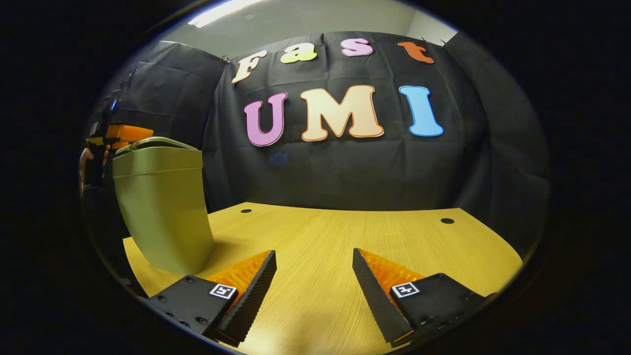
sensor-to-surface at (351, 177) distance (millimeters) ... 652
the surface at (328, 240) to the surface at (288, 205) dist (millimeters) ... 419
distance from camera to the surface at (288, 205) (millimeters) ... 789
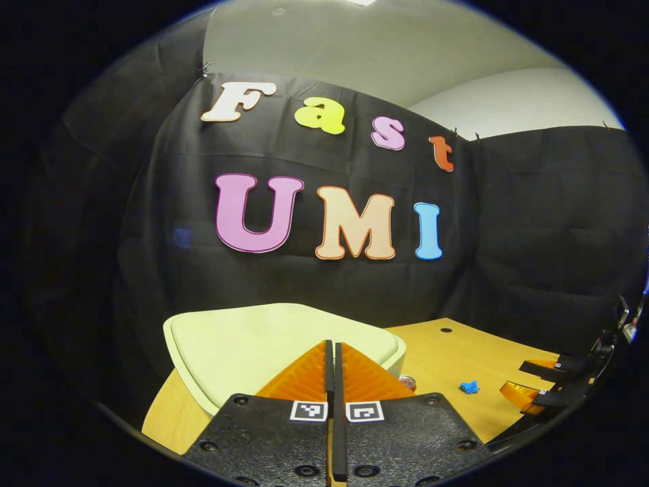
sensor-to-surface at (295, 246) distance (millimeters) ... 707
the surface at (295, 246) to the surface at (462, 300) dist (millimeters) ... 921
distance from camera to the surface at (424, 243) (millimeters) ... 877
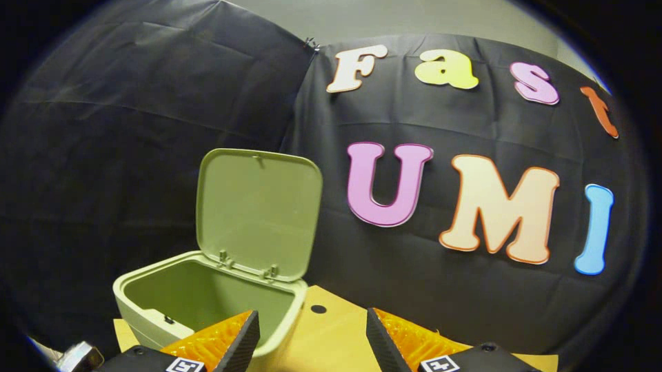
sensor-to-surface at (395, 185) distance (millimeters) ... 691
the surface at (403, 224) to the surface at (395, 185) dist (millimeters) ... 145
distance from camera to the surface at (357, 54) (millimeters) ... 950
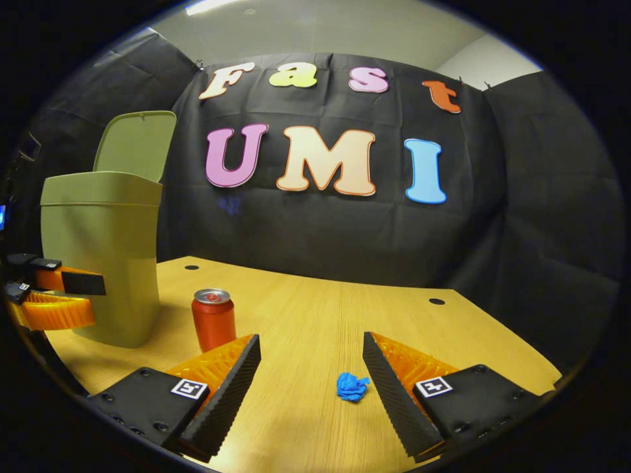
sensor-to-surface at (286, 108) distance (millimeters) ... 741
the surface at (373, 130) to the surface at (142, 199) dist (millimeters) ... 796
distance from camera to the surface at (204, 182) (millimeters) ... 803
